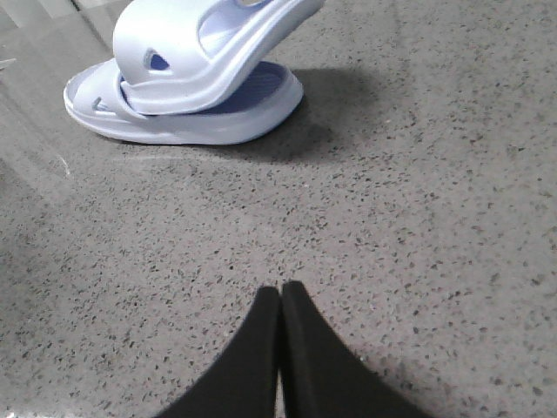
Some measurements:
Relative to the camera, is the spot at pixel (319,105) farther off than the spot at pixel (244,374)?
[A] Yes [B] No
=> [A]
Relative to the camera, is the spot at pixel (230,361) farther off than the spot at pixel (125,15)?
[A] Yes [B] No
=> [B]
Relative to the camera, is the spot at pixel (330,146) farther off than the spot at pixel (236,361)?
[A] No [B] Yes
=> [B]
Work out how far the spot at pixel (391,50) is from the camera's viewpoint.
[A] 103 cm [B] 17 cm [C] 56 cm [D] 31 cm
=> [D]
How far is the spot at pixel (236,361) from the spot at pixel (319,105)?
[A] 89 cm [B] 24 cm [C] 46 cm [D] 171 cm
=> [B]
